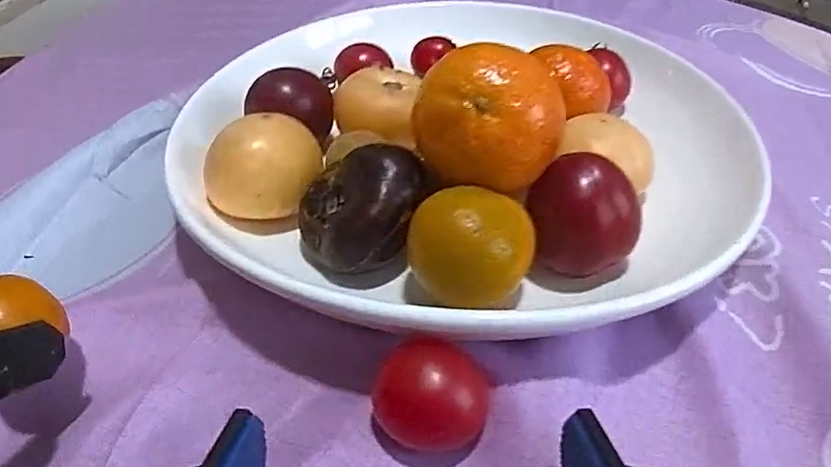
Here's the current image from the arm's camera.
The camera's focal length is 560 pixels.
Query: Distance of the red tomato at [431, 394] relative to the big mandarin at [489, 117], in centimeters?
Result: Measured in 3D, the distance from the big mandarin at [489, 117] to the red tomato at [431, 394] is 8 cm.
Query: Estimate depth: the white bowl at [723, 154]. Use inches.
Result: The white bowl at [723, 154] sits 8 in from the camera.
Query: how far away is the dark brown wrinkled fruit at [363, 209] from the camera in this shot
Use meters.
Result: The camera is separated from the dark brown wrinkled fruit at [363, 209] by 0.18 m.
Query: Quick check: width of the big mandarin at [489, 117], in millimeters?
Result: The estimated width of the big mandarin at [489, 117] is 47 mm.
